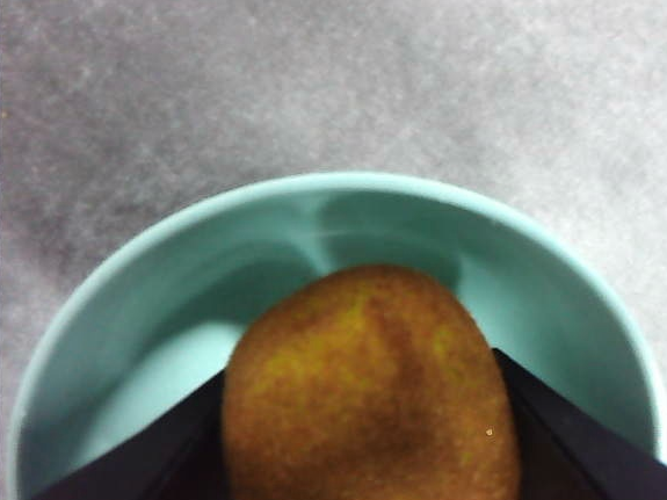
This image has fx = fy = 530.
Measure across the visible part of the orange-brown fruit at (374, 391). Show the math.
Physical size ~ 4.8 cm
Edges: (225, 391), (505, 391)
Apparent size = 505 - 225 = 280 px
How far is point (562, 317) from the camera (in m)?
0.117
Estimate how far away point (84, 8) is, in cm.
12.8
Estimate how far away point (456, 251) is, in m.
0.126
